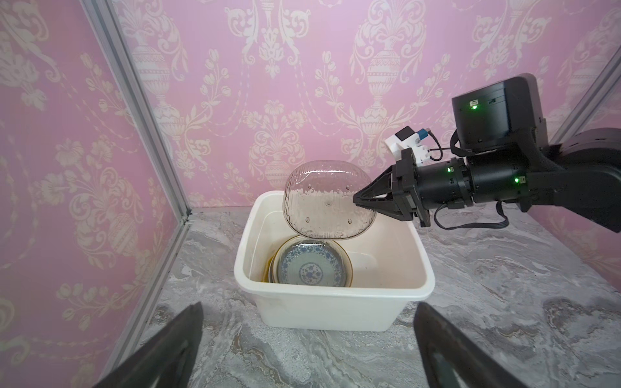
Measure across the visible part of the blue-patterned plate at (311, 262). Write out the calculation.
Actual size ≈ 17.2 cm
Edges: (274, 259), (350, 263)
Size in the image = √((350 − 274)² + (263 − 259)²) = 76 px
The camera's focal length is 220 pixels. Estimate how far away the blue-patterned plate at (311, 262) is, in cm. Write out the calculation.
Depth = focal length × actual size ÷ size in the image = 220 × 17.2 ÷ 76 = 49.8 cm
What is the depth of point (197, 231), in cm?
65.3
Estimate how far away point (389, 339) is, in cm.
44.5
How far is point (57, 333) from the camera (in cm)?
35.3
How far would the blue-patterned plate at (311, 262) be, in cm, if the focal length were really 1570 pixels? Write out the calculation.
Depth = focal length × actual size ÷ size in the image = 1570 × 17.2 ÷ 76 = 355.3 cm
